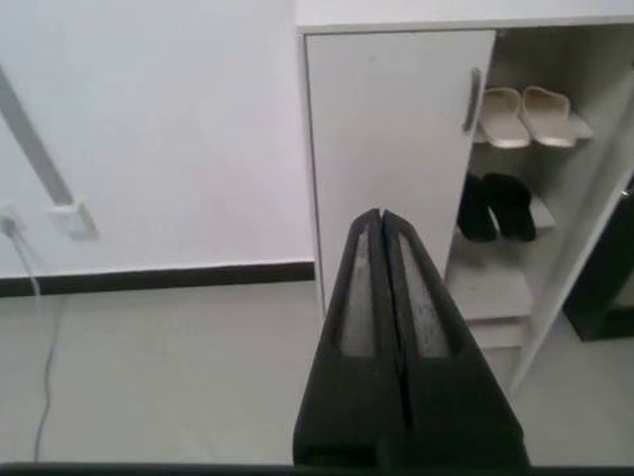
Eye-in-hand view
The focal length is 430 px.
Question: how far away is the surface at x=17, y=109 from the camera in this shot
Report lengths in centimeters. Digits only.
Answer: 76.6

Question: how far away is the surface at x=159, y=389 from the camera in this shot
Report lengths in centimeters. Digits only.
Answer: 90.0

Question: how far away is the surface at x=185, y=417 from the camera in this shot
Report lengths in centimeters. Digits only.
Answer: 85.2

